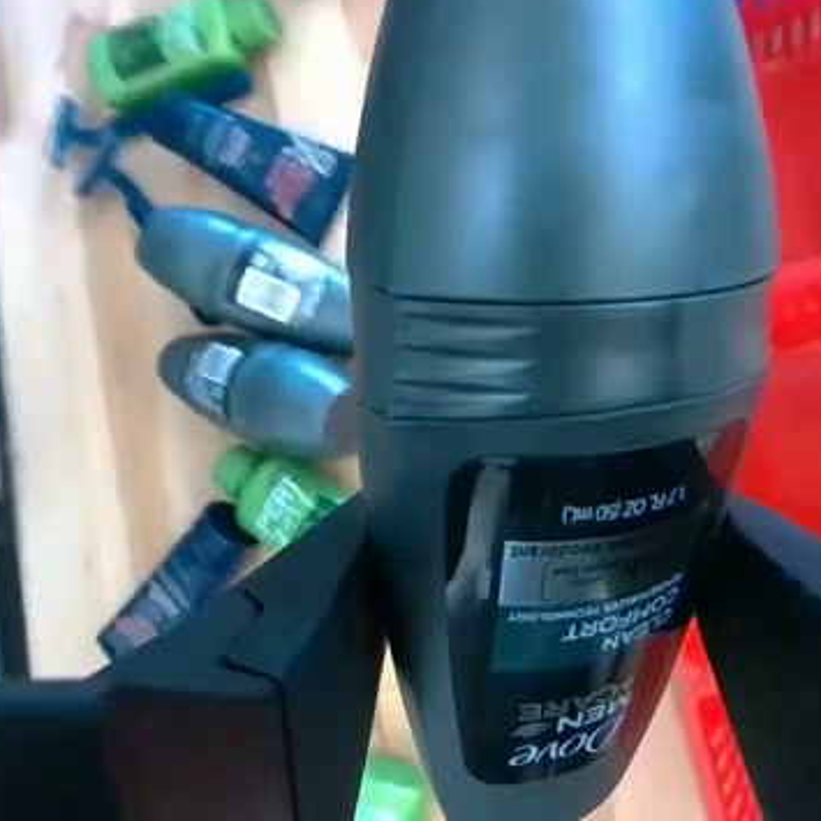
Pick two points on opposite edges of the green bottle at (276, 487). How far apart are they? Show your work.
True span ≈ 3.4 cm
Edges: (248, 531), (293, 463)
Span in the image = sqrt((293 - 248)^2 + (531 - 463)^2) = 82 px
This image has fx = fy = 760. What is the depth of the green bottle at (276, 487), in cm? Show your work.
Depth = focal length * true span / span in the image = 760 * 3.4 / 82 = 31.5 cm
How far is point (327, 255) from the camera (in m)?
0.348
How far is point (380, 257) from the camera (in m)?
0.074
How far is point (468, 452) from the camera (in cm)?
7.1
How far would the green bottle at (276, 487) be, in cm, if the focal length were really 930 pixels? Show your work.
Depth = focal length * true span / span in the image = 930 * 3.4 / 82 = 38.6 cm
